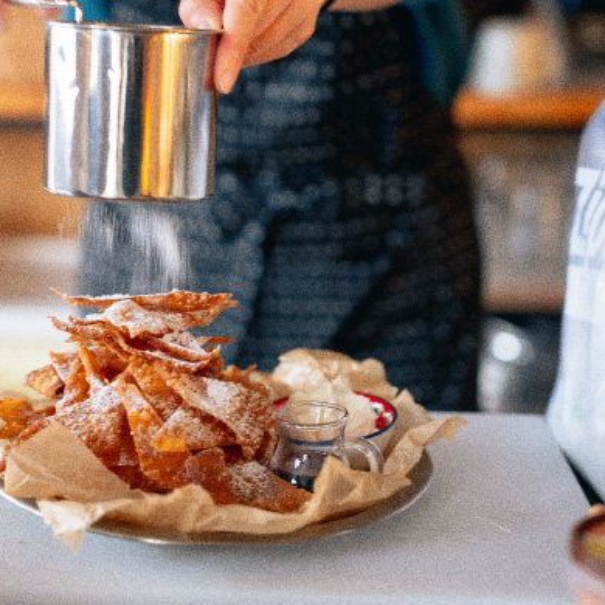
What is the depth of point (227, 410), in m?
0.824
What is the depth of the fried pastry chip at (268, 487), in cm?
78.4
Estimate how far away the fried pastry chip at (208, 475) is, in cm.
78.4
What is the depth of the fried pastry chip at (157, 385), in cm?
84.4
